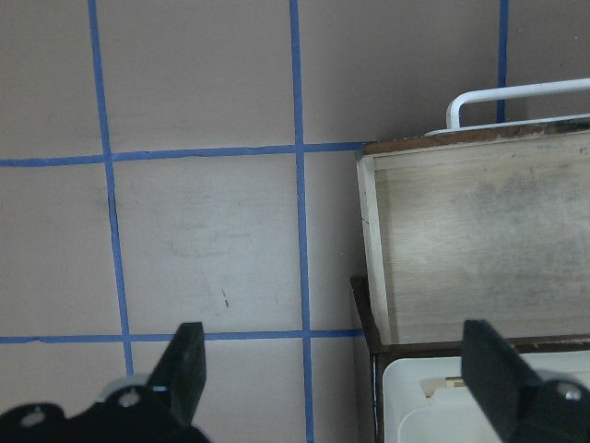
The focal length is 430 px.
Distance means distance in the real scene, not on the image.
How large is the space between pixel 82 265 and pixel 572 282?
1.819 feet

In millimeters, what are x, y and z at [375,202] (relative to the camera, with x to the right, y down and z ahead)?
(64, -15, 377)

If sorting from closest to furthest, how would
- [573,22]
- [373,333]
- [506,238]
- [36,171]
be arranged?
[373,333], [506,238], [573,22], [36,171]

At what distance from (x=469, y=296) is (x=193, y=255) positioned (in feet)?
1.07

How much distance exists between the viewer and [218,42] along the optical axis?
0.51 meters

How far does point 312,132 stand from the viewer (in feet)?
1.70

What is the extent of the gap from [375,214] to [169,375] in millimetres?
291

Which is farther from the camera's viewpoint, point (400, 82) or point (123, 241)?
point (123, 241)

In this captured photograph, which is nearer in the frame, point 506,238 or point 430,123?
point 506,238

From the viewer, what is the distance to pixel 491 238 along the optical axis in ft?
1.32

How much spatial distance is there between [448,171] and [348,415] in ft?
1.15

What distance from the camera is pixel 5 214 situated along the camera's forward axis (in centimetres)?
54.6

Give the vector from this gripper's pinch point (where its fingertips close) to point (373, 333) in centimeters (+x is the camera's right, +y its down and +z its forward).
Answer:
(4.9, 5.8, 20.9)

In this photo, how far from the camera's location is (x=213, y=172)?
1.732 ft

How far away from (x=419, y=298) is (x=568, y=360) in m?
0.13

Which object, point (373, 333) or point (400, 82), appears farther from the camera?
point (400, 82)

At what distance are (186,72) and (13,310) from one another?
385 mm

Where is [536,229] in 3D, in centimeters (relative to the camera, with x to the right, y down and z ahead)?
(21.8, 0.9, 40.1)

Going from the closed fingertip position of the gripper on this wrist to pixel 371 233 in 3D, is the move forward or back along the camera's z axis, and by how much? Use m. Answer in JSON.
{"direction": "forward", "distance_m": 0.224}

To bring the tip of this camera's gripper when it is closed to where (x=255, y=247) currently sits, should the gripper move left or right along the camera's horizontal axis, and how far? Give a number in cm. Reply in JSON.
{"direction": "left", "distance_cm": 7.0}

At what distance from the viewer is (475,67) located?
1.639 ft

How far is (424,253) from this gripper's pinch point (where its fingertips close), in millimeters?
269

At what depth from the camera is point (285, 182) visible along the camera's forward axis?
0.53 metres

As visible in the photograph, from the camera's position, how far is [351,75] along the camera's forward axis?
1.658 feet

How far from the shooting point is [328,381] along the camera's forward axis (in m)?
0.56

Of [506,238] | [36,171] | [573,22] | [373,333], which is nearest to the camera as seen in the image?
[373,333]

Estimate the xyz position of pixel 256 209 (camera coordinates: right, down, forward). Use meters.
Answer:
(-0.057, -0.012, 0.533)
